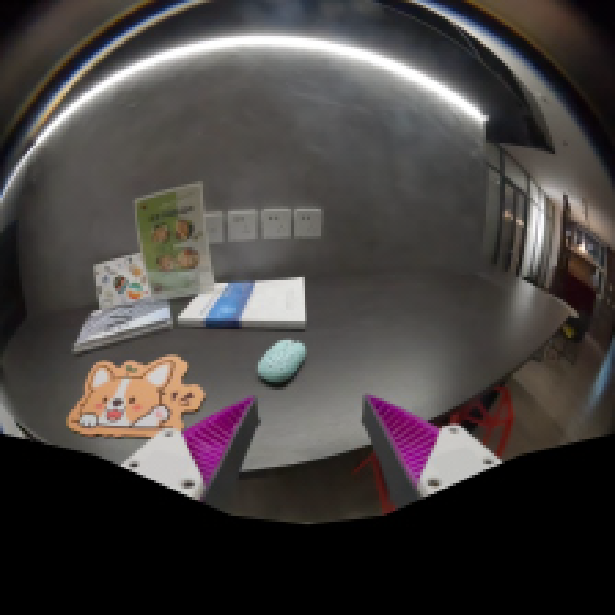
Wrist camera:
Q: What's the camera's distance to the spot at <146, 465> in cm? Leave out the unit.
A: 6.2
Q: Say the depth of the spot at <171, 295>. Use cm. Leave out the unit.
A: 62.4
Q: From the camera's point of view, is the spot at <182, 297> or the spot at <333, 415> farther away?
A: spot at <182, 297>
Q: Who's closer to the camera, the spot at <435, 446> or the spot at <311, 262>?
A: spot at <435, 446>
Q: I'd like to know the distance between the spot at <333, 415> and the spot at <311, 262>. Use cm. Leave out the unit.
A: 56.5
Q: Guess how far the spot at <193, 193> is from the lens. Use cm. Leave out the unit.
A: 52.6
